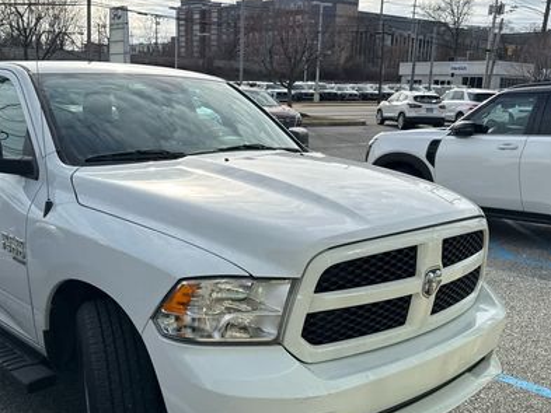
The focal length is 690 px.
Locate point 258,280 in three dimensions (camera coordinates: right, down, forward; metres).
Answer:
(-0.06, 0.26, 2.35)

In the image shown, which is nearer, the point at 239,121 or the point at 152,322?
the point at 152,322

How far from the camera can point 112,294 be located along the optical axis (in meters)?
2.58

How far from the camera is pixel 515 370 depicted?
14.3ft

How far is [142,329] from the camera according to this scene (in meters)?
2.46

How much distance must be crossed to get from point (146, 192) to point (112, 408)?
859 millimetres

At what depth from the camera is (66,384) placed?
3.92 meters

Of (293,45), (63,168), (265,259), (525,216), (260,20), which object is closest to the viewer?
(265,259)

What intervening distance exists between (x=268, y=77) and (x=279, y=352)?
75329mm

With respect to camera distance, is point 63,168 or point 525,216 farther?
point 525,216

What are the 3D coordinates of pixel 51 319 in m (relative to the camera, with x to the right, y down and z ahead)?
(-1.02, 0.52, 3.05)

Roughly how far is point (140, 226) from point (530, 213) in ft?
20.1

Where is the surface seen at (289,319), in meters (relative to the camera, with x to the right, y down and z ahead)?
(0.05, 0.39, 2.35)

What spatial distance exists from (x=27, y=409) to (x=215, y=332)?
1812 mm

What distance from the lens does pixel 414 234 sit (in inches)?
105

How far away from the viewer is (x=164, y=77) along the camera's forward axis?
13.6 feet

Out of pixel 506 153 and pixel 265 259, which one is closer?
pixel 265 259

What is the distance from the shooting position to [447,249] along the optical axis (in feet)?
9.52

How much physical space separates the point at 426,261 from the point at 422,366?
0.41m

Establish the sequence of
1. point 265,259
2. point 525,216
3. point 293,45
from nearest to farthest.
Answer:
point 265,259 → point 525,216 → point 293,45

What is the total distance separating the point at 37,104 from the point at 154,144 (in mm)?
618

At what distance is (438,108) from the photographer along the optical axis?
28998 mm

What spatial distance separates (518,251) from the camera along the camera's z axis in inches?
304
